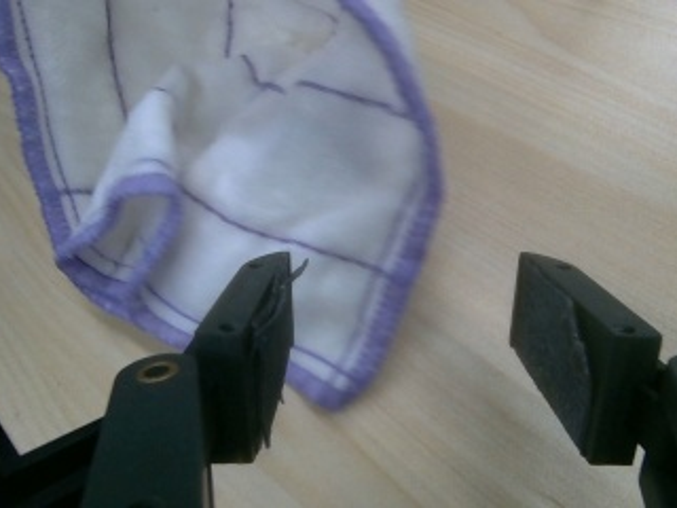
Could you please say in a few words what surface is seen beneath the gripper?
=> A light wood-grain surface
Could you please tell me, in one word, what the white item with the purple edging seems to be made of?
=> Fabric
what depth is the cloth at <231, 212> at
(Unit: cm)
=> Maybe 17.3 centimeters.
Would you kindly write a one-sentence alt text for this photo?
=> A white cloth with purple edging and stitched lines lies partly folded near the black jaws of a gripper.
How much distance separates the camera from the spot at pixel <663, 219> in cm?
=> The depth is 14.0 centimeters.
